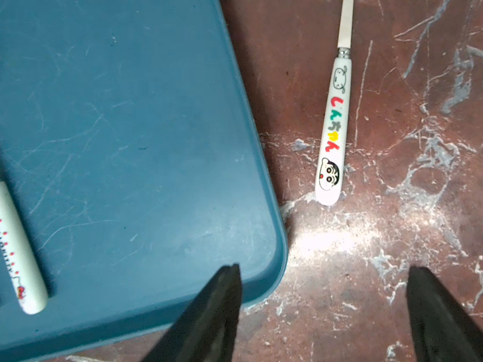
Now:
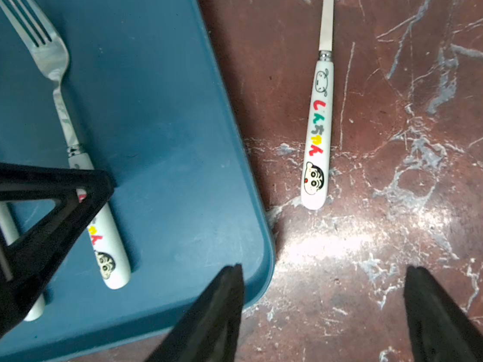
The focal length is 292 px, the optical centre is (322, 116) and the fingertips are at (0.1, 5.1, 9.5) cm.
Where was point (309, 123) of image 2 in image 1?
[326, 120]
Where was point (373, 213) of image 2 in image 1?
[385, 209]
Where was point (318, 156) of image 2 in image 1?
[334, 152]
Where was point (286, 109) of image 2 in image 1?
[302, 105]
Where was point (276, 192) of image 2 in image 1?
[289, 187]
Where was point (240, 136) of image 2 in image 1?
[256, 131]
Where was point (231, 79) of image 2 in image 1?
[248, 73]
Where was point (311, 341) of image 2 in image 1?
[320, 335]
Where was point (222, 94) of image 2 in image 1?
[239, 88]
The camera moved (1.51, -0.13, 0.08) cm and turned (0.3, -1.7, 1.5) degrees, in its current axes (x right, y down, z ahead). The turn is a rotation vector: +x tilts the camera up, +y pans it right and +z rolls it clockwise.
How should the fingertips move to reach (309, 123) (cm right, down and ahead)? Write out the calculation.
In image 1: (326, 120)
Lens distortion: small
Corrected for the turn = (326, 120) rotated by (-0.3, 1.7, -1.5) degrees = (335, 121)
Disparity in x = 335 − 309 = 26 px
Pixels from centre = 335 − 322 = 13 px
Depth = (focal length × move right − pixels from centre × move ahead) / disparity = (292 × 1.51 − 13 × 0.08) / 26 = (440.92 − 1.04) / 26 = 439.88 / 26 = 16.9 cm
Right of the camera = (x − centre x) × depth / focal length = (309 − 322) × 16.9 / 292 = -0.8 cm
Down from the camera = (y − centre y) × depth / focal length = (123 − 116) × 16.9 / 292 = 0.4 cm
Offset = (right, down, depth) − fingertips = (-0.8, 0.4, 16.9) − (0.1, 5.1, 9.5) = (-0.9, -4.7, 7.4) cm
Between the fingers? no
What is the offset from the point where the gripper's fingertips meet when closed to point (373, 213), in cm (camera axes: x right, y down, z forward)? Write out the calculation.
In image 1: (385, 209)
Lens distortion: small
Corrected for the turn = (385, 209) rotated by (-0.3, 1.7, -1.5) degrees = (397, 210)
Disparity in x = 397 − 373 = 24 px
Pixels from centre = 397 − 322 = 75 px
Depth = (focal length × move right − pixels from centre × move ahead) / disparity = (292 × 1.51 − 75 × 0.08) / 24 = (440.92 − 6) / 24 = 434.92 / 24 = 18.1 cm
Right of the camera ≈ 3.2 cm
Down from the camera ≈ 5.6 cm
Offset = (right, down, depth) − fingertips = (3.2, 5.6, 18.1) − (0.1, 5.1, 9.5) = (3.1, 0.5, 8.6) cm
Between the fingers? no
